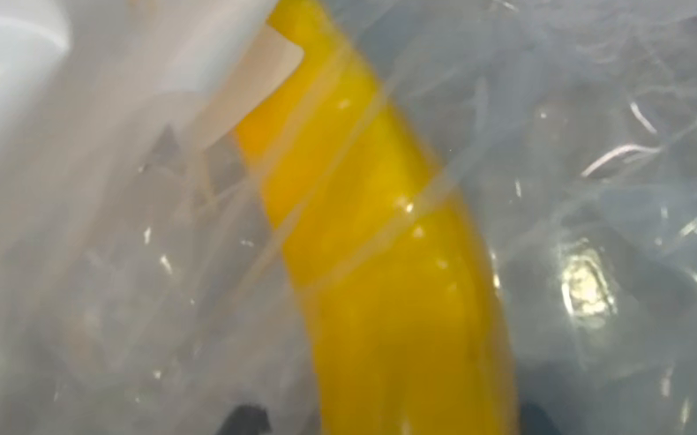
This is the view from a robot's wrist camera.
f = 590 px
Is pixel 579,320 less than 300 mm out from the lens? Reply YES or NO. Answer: YES
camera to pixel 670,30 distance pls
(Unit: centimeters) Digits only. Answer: 11.3
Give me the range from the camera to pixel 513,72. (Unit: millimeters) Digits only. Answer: 121
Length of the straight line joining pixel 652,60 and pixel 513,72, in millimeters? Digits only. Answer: 28
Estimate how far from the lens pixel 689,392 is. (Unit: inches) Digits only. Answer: 4.0
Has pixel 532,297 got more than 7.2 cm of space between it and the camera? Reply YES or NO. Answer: YES
